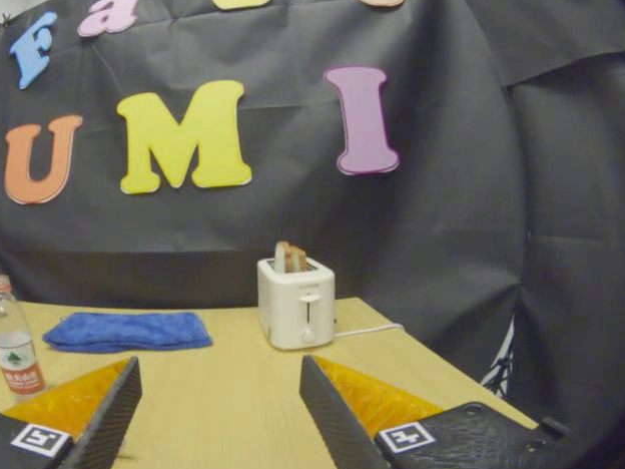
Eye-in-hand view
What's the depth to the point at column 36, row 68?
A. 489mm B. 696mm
B
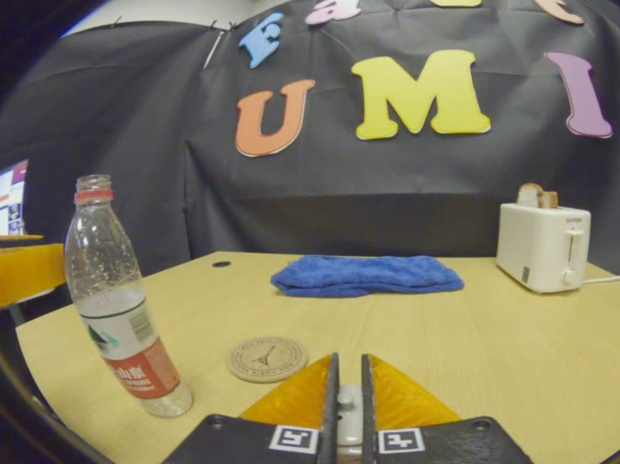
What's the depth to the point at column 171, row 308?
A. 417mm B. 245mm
A
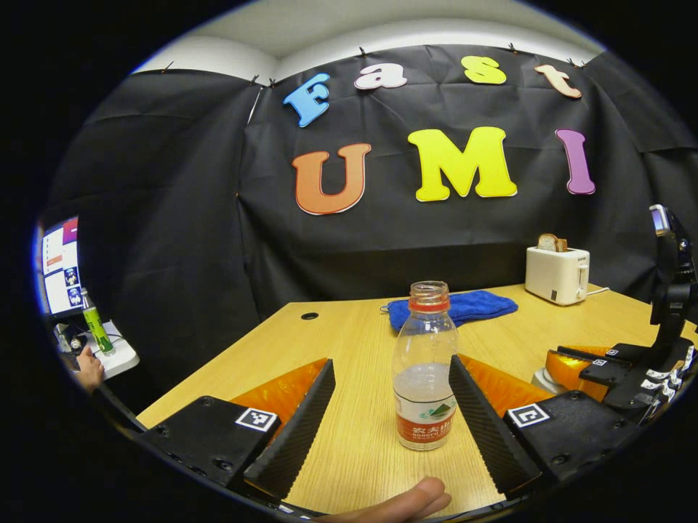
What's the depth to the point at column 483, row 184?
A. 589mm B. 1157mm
A
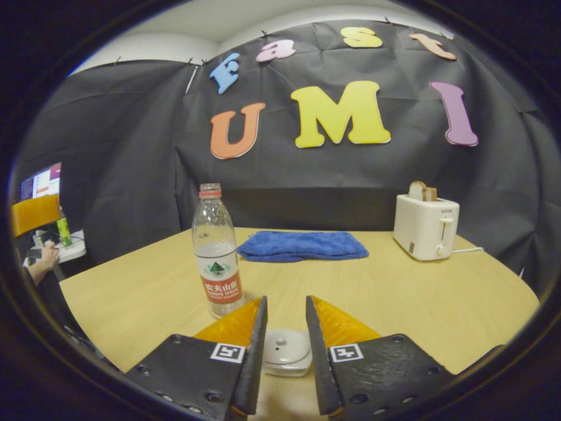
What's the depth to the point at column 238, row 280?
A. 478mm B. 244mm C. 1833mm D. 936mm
B
